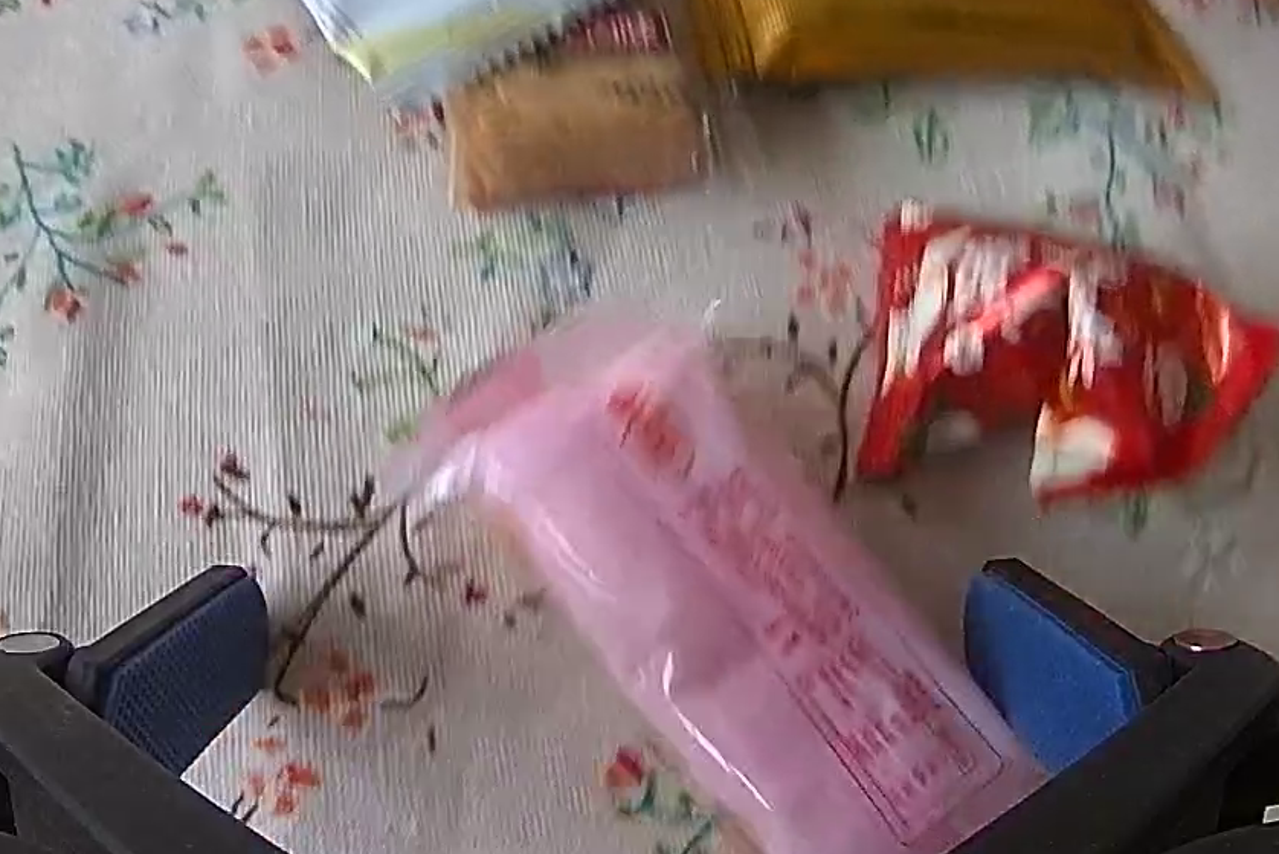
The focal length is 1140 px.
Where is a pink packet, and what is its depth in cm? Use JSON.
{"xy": [740, 624], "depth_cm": 13.2}
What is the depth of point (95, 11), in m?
0.21
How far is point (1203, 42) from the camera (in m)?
0.23
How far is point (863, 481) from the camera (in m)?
0.17
